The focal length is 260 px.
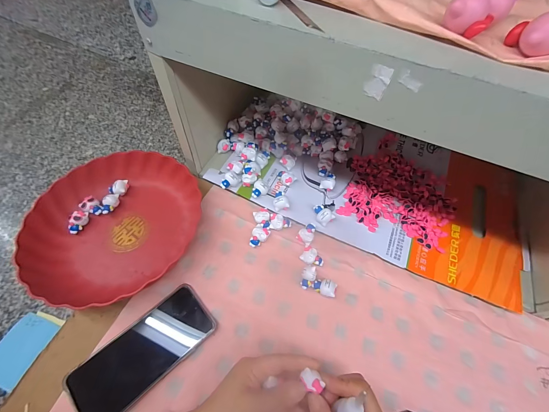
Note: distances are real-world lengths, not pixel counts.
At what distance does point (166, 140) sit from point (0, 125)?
12.90 inches

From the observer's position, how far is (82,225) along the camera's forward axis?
400mm

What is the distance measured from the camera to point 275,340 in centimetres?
34.0

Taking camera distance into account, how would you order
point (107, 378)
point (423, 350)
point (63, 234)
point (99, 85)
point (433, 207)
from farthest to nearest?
point (99, 85), point (433, 207), point (63, 234), point (423, 350), point (107, 378)

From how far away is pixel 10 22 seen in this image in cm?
67.8

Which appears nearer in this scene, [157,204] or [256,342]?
[256,342]

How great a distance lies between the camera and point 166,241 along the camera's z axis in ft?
1.300

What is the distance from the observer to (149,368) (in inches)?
12.01

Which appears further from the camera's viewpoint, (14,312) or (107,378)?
(14,312)

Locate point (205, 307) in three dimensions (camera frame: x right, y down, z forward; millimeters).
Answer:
(-93, 138, 350)

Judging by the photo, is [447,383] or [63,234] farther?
[63,234]

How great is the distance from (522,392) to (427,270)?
173 millimetres

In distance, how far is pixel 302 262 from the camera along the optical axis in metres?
0.383

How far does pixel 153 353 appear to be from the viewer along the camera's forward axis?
12.27 inches

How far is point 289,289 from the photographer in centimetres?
37.0

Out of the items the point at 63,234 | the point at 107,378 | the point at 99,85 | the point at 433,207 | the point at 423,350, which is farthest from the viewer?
the point at 99,85

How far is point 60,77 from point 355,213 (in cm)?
71.5

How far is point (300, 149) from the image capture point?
1.555 feet

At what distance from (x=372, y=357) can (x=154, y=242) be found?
1.145 feet

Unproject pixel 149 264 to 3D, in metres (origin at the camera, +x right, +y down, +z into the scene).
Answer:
(-0.183, 0.086, 0.377)

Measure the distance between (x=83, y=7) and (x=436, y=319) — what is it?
1117mm

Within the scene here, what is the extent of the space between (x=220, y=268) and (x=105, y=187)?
9.67 inches

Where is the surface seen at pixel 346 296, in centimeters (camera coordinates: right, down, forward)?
(10.5, 13.1, 37.0)
